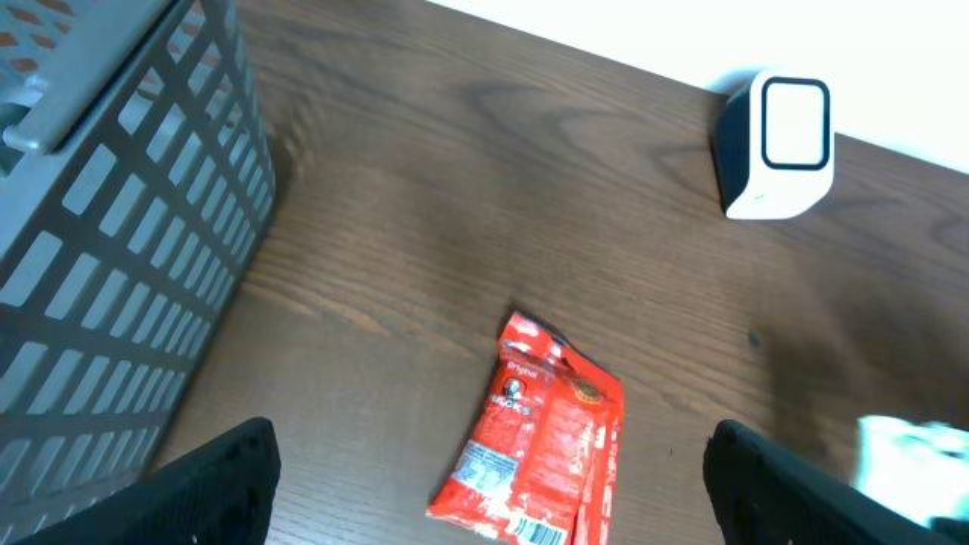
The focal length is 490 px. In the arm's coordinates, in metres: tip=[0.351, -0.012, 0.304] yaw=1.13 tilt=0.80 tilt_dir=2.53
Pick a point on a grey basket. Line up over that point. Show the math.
Grey basket: pixel (140, 182)
Going straight down, the gripper lands at: (413, 442)
Offset right in the picture ≈ -0.132 m
Offset up in the picture ≈ 0.104 m
Picture right, in the arm's axes = (cos(yaw), sin(yaw)) = (cos(1.13), sin(1.13)) = (0.427, 0.904)
Picture up, in the arm's axes = (-sin(yaw), cos(yaw)) = (-0.904, 0.427)
Move = offset right · picture right + offset up · picture up = -0.132 · (0.427, 0.904) + 0.104 · (-0.904, 0.427) = (-0.150, -0.075) m
New position = tip + move = (0.351, -0.012) + (-0.150, -0.075) = (0.201, -0.087) m
Length of the move = √((-0.150)² + (-0.075)²) = 0.168 m
Lined up to begin with (within 0.02 m)? 0.168 ≥ 0.02, so no
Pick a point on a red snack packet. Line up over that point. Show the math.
Red snack packet: pixel (530, 486)
Going straight down, the gripper lands at: (413, 442)
Offset right in the picture ≈ 0.086 m
Offset up in the picture ≈ -0.029 m
Picture right, in the arm's axes = (cos(yaw), sin(yaw)) = (cos(1.13), sin(1.13)) = (0.427, 0.904)
Picture up, in the arm's axes = (-sin(yaw), cos(yaw)) = (-0.904, 0.427)
Move = offset right · picture right + offset up · picture up = 0.086 · (0.427, 0.904) + (-0.029) · (-0.904, 0.427) = (0.063, 0.065) m
New position = tip + move = (0.351, -0.012) + (0.063, 0.065) = (0.414, 0.053) m
Length of the move = √(0.063² + 0.065²) = 0.091 m
Lined up to begin with (within 0.02 m)? 0.091 ≥ 0.02, so no
